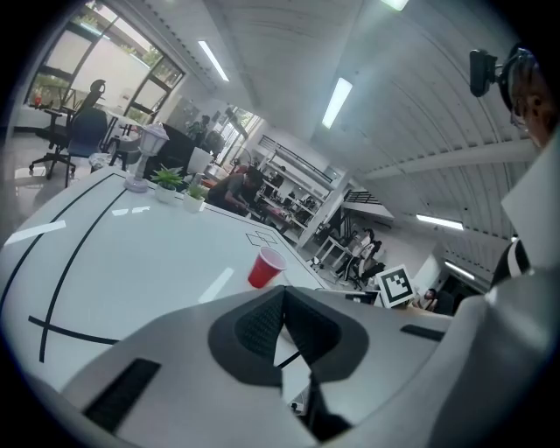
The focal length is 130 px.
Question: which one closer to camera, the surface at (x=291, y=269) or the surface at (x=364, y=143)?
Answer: The surface at (x=291, y=269).

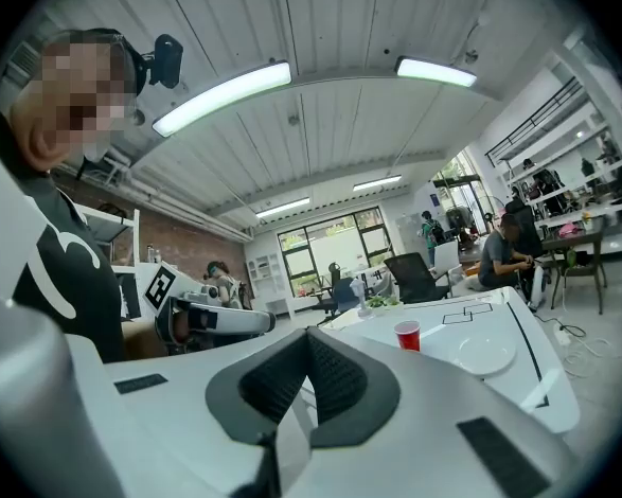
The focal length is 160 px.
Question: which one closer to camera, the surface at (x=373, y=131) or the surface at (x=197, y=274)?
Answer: The surface at (x=373, y=131).

